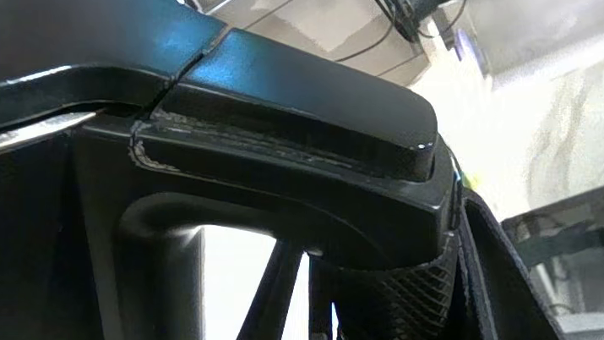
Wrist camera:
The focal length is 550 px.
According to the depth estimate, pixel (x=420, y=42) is 1.31 metres from the camera.
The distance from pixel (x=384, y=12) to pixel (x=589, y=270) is 0.85 metres.
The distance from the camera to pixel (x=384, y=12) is 1.27 metres.
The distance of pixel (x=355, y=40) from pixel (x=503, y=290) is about 1.34 metres.
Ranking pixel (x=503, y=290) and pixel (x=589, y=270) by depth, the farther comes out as pixel (x=589, y=270).
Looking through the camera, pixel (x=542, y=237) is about 0.71 metres away.
